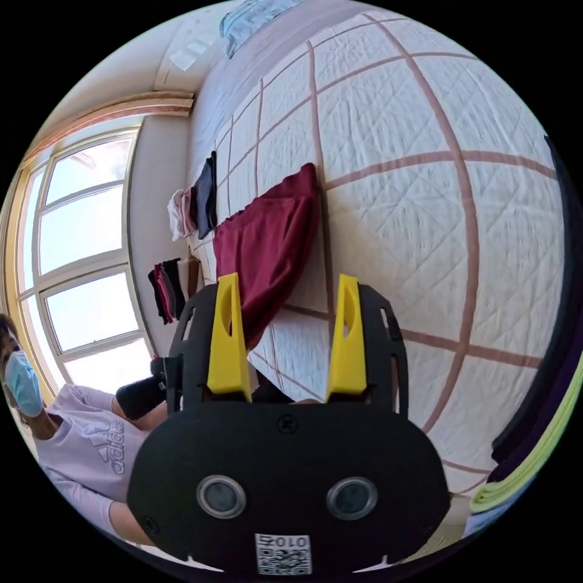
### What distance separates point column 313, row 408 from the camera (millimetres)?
49 mm

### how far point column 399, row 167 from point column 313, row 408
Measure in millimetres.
206 mm

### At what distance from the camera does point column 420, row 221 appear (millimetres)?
123 mm

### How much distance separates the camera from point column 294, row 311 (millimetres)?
298 mm

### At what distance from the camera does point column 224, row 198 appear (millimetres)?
452 mm

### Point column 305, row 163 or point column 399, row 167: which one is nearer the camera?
point column 399, row 167

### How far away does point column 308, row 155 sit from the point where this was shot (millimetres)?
197 mm

